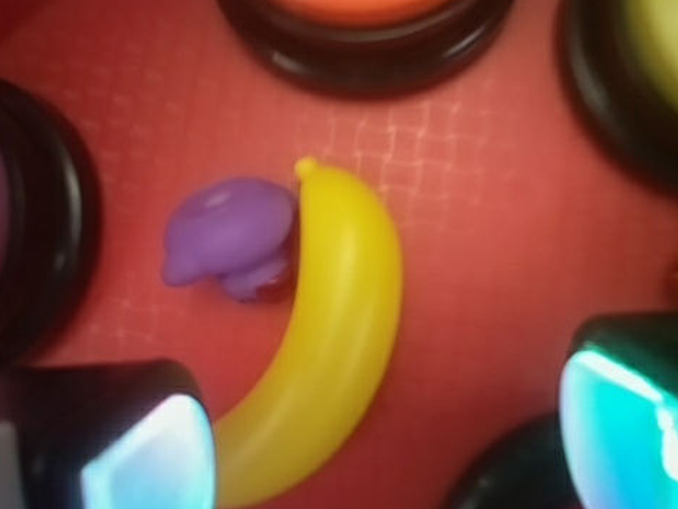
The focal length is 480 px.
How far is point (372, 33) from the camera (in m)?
0.106
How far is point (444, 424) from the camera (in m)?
0.120
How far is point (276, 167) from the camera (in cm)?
12.6
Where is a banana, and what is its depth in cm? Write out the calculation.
Pixel: (323, 321)
Edge pixels: (269, 497), (367, 184)
Size in the image = √((367 − 269)² + (497 − 184)²) = 328 px
Physical size ≈ 7.6 cm
Depth = focal length × physical size ÷ size in the image = 480 × 7.6 ÷ 328 = 11.1 cm
